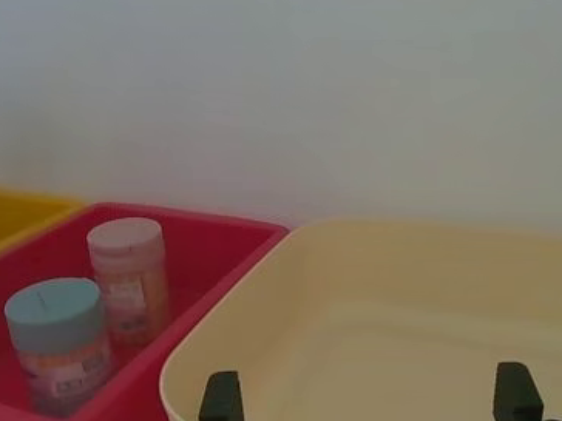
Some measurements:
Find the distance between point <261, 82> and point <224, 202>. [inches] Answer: roughly 4 inches
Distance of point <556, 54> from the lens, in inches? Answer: About 14 inches.
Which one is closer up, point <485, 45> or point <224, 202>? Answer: The closer one is point <485, 45>.
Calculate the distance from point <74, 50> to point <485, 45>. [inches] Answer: My estimate is 13 inches.
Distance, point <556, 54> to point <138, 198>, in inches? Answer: I get 14 inches.
